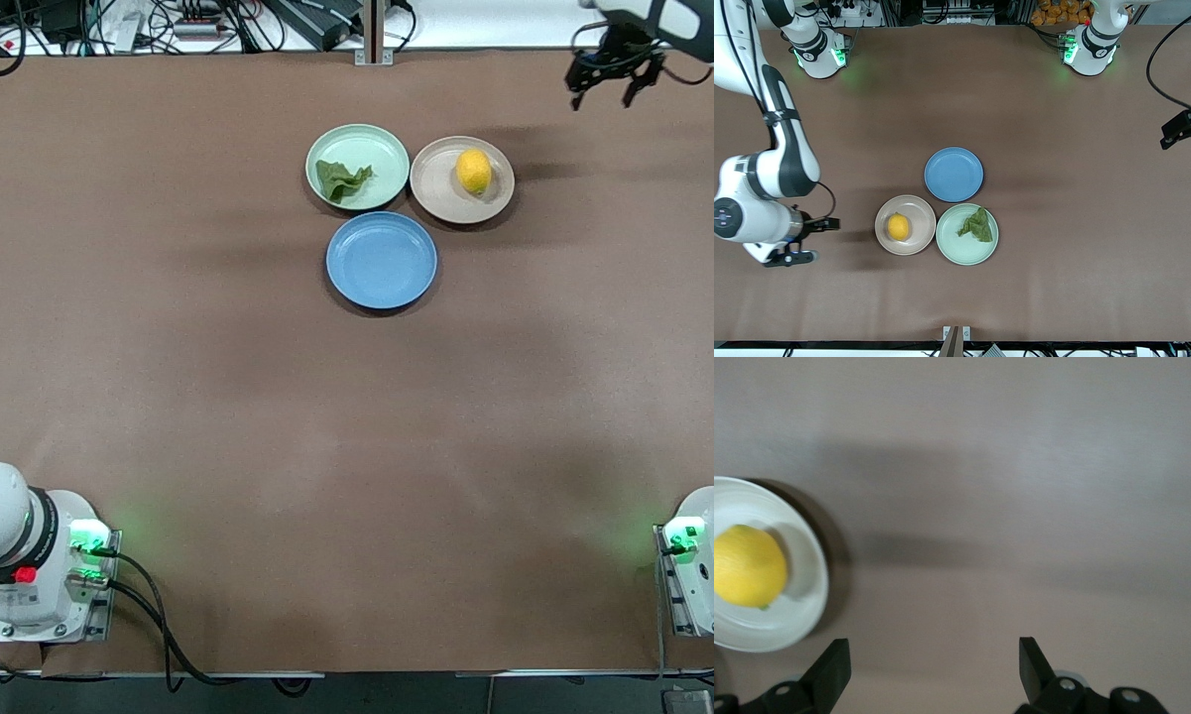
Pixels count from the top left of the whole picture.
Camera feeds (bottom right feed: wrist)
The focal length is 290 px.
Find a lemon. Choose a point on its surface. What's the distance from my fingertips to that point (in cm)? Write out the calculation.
Where the fingertips would meet: at (935, 641), depth: about 16.4 cm
Lemon: at (747, 567), depth: about 26.8 cm
Forward = object depth - fingertip depth = 26.8 - 16.4 = 10.4 cm
Right of the fingertips: about -18.4 cm
Down from the fingertips: about -3.1 cm
Straight-line distance = sqrt(forward^2 + right^2 + down^2) = sqrt(10.4^2 + (-18.4)^2 + (-3.1)^2) = 21.4 cm
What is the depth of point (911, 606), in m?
0.333
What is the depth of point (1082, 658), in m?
0.333
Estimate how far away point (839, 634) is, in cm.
35.1
